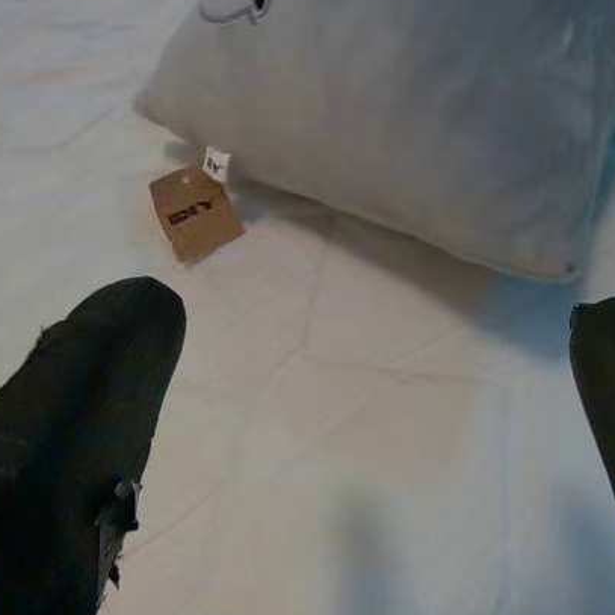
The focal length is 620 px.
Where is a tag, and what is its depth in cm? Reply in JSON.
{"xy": [194, 209], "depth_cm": 31.5}
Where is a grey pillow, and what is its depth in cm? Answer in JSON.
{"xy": [423, 68], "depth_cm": 20.5}
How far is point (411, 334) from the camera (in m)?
0.27
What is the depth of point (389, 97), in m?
0.21
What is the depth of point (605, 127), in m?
0.21
